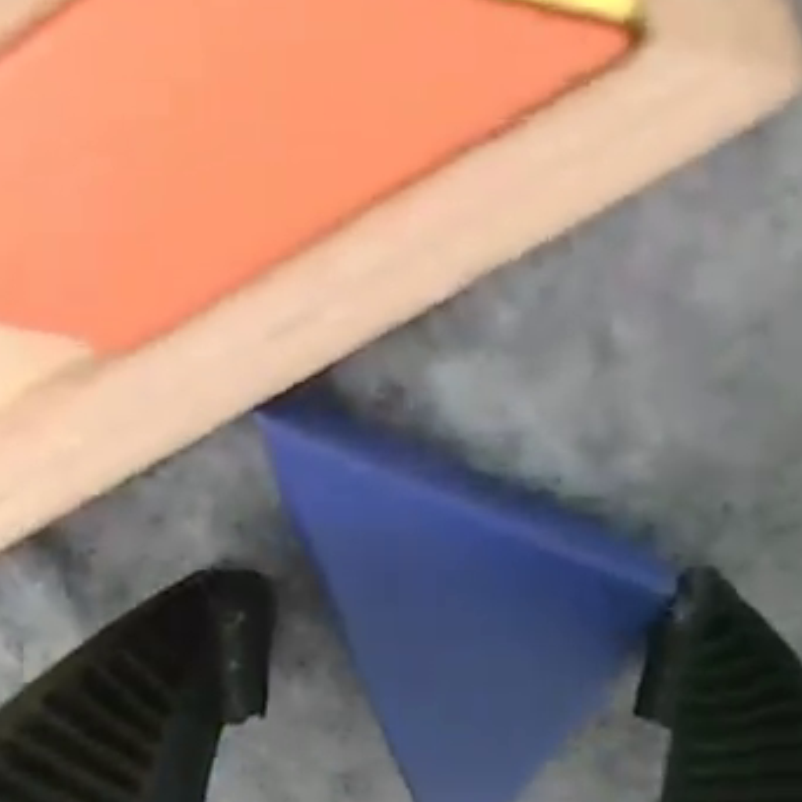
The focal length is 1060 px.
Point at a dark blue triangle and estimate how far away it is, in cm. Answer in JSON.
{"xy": [477, 608], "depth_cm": 10.4}
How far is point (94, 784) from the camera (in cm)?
8.9
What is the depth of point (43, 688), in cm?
9.6
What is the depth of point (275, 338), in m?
0.091
